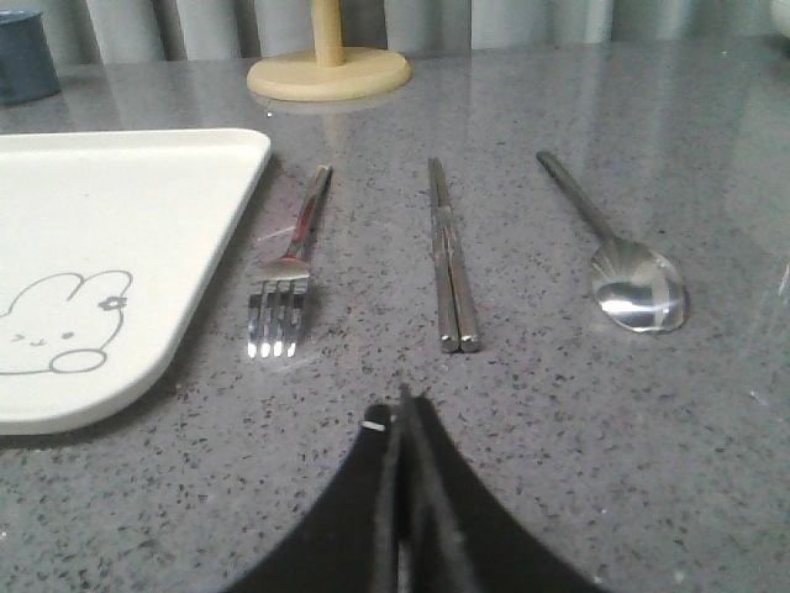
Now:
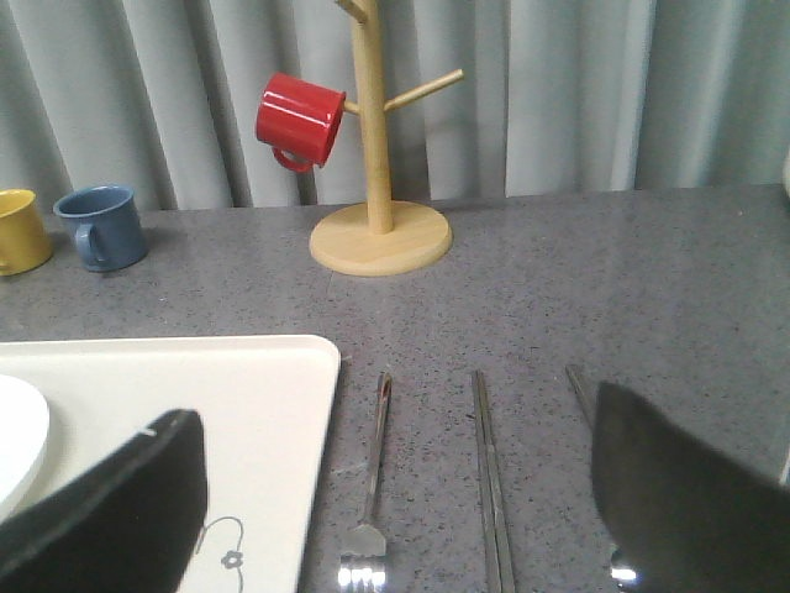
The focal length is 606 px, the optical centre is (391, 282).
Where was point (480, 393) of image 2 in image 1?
[437, 175]
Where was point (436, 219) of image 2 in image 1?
[392, 56]
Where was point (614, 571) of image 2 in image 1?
[599, 299]
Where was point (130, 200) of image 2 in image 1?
[34, 18]
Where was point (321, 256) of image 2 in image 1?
[259, 84]
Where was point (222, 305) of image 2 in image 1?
[139, 123]
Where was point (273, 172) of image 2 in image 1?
[210, 19]
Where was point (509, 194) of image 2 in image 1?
[474, 48]
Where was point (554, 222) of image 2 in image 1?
[524, 63]
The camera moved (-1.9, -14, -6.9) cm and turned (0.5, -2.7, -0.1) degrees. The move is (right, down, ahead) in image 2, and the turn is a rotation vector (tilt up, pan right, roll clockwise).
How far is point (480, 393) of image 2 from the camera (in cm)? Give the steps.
In image 1: (437, 175)
Lens distortion: small
Without the rotation = (437, 175) rotated by (-0.5, 2.7, 0.1) degrees = (466, 180)
Disparity in y = 180 − 393 = -213 px
Pixels from centre = 180 − 282 = -102 px
Depth = (focal length × move down − pixels from centre × move ahead) ÷ disparity = (606 × (-14) − (-102) × (-6.9)) ÷ (-213) = (-8484 − 703.8) ÷ (-213) = -9187.8 ÷ (-213) = 43.1 cm
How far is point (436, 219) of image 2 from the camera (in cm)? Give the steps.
In image 1: (392, 56)
Lens distortion: small
Without the rotation = (392, 56) rotated by (-0.5, 2.7, 0.1) degrees = (421, 62)
Disparity in y = 62 − 219 = -157 px
Pixels from centre = 62 − 282 = -220 px
Depth = (focal length × move down − pixels from centre × move ahead) ÷ disparity = (606 × (-14) − (-220) × (-6.9)) ÷ (-157) = (-8484 − 1518) ÷ (-157) = -10002 ÷ (-157) = 63.7 cm
